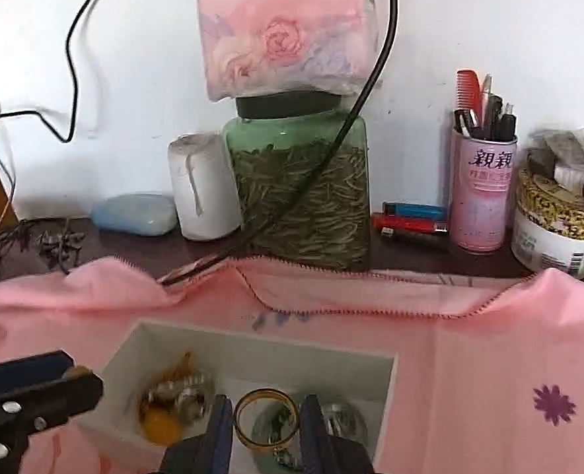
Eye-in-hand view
1. Point to a pink cloth, then give the depth in cm.
(499, 470), 18.9 cm
2. Between pixel (468, 243) and pixel (524, 465), which is further from where the shot was taken?
The more distant is pixel (468, 243).
